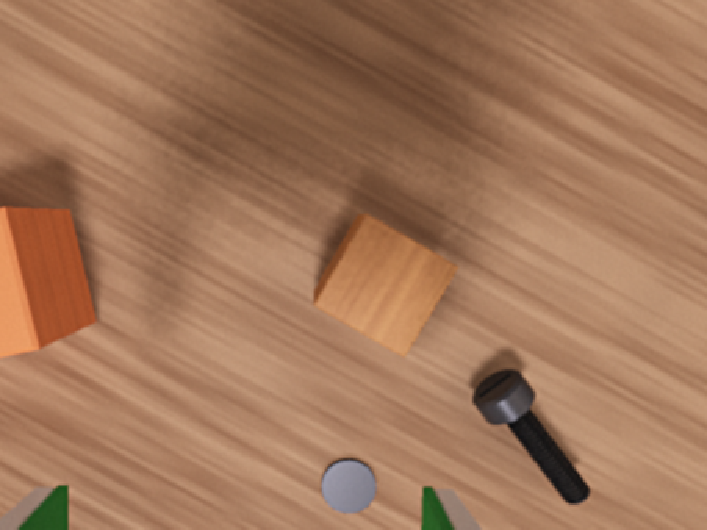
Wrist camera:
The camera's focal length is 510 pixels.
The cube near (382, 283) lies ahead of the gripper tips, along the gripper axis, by 0.039 m.
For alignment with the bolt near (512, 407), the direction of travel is right.
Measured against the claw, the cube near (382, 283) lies right.
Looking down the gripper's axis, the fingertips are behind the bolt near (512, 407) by 0.050 m.
